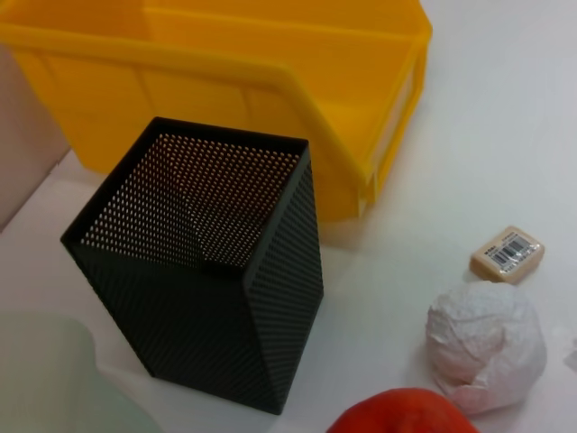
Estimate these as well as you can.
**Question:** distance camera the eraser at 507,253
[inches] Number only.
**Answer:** 11.3

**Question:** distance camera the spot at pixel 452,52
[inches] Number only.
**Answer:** 17.0

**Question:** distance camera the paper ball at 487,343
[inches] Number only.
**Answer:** 9.0

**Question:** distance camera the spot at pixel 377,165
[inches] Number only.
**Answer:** 11.6

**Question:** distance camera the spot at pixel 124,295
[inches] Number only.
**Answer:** 8.3

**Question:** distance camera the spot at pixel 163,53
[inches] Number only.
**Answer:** 10.0

